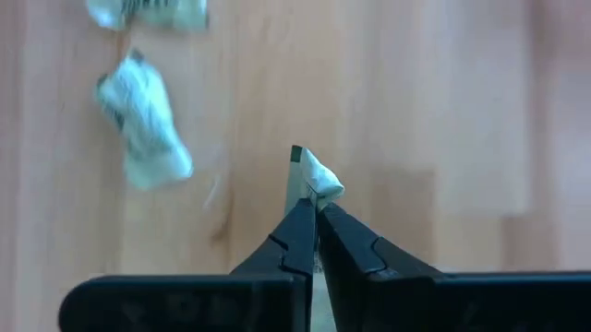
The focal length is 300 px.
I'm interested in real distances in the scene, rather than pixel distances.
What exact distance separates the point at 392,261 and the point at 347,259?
0.010 metres

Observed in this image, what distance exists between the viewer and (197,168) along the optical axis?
127 mm

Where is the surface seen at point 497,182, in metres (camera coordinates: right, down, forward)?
(0.089, 0.008, 0.131)

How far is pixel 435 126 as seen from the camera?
0.429 feet

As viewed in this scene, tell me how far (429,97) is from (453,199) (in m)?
0.046

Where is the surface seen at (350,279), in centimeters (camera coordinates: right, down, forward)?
(1.2, 2.6, 6.7)

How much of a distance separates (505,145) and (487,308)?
0.398 ft

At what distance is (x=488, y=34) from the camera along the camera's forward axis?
0.437ft

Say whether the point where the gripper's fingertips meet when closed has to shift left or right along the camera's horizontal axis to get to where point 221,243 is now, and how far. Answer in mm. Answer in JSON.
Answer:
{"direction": "left", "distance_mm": 41}

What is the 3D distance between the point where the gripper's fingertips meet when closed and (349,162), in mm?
31

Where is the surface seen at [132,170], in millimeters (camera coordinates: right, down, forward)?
(-65, 2, 120)

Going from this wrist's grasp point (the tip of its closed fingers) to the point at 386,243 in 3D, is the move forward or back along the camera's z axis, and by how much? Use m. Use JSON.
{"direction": "back", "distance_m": 0.038}

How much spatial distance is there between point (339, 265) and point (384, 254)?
13mm

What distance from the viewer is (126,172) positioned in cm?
12.5

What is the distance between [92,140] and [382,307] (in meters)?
0.130

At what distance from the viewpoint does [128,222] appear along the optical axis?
125 millimetres

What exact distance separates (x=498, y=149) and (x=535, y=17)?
0.207 ft

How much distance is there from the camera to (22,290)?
0.122m

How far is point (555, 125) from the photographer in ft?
0.434

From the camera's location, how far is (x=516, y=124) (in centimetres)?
13.2

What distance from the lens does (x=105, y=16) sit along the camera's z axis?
0.394 feet

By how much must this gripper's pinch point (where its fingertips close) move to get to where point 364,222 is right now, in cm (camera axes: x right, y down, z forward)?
(1.9, 0.6, 1.9)
